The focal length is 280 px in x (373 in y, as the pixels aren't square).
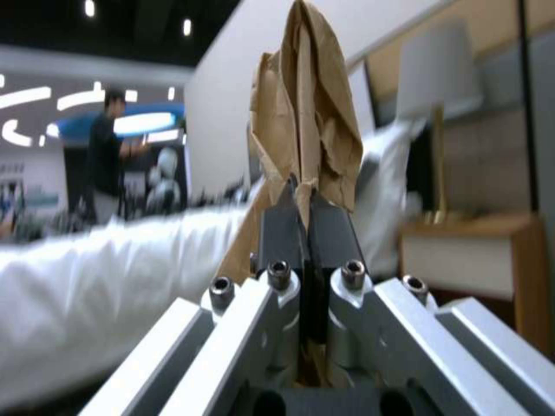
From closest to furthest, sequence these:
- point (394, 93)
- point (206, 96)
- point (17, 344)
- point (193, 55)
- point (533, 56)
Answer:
point (17, 344) < point (533, 56) < point (394, 93) < point (206, 96) < point (193, 55)

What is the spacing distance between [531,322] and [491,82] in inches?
26.35

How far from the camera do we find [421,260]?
1068mm

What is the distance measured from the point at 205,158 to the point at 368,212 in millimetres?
3161

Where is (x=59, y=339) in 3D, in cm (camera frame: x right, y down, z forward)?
(-48.1, 21.4, 61.2)

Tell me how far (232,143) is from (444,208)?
2.414m

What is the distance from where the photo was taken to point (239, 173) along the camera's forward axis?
3.081 metres

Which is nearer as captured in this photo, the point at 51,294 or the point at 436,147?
the point at 51,294

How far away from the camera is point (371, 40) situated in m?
1.538

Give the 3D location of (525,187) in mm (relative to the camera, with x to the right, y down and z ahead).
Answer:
(906, -61, 1019)

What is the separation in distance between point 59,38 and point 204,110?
2.656 metres

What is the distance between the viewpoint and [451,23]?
1.012 metres

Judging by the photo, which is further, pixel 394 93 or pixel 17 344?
pixel 394 93

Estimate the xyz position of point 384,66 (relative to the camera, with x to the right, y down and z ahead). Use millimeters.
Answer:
(560, -570, 1483)

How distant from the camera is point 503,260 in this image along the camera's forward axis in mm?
847

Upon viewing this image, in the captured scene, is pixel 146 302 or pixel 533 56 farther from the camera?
pixel 533 56

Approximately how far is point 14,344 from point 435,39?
4.618 ft

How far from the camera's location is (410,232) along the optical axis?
109.3 centimetres

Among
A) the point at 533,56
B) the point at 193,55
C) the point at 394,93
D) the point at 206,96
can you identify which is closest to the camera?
the point at 533,56

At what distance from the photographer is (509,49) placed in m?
1.028

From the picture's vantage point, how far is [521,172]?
1.025 metres

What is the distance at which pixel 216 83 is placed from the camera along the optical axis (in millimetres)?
3331

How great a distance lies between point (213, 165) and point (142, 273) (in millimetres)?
3110
